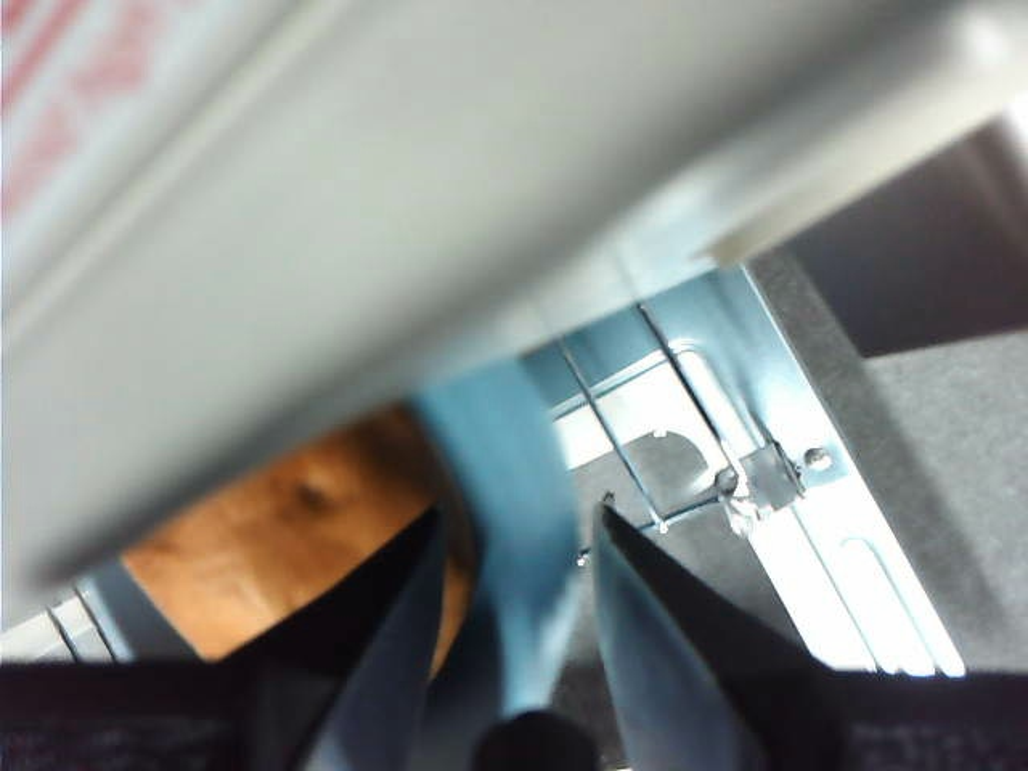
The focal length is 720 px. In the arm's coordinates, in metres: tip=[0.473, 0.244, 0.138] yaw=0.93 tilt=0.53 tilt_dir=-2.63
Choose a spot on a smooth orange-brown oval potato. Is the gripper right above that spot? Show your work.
Smooth orange-brown oval potato: pixel (248, 554)
Going straight down, the gripper lands at: (526, 522)
Error right in the picture ≈ -0.035 m
Error up in the picture ≈ -0.001 m
Picture right, in the arm's axes = (cos(yaw), sin(yaw)) = (cos(0.93), sin(0.93)) = (0.598, 0.802)
Picture up, in the arm's axes = (-sin(yaw), cos(yaw)) = (-0.802, 0.598)
Move = error right × picture right + error up × picture up = -0.035 × (0.598, 0.802) + (-0.001) × (-0.802, 0.598) = (-0.020, -0.029) m
New position = tip + move = (0.473, 0.244) + (-0.020, -0.029) = (0.453, 0.215) m
Length of the move = √((-0.020)² + (-0.029)²) = 0.035 m
Lined up (within 0.02 m)? 0.035 ≥ 0.02, so no
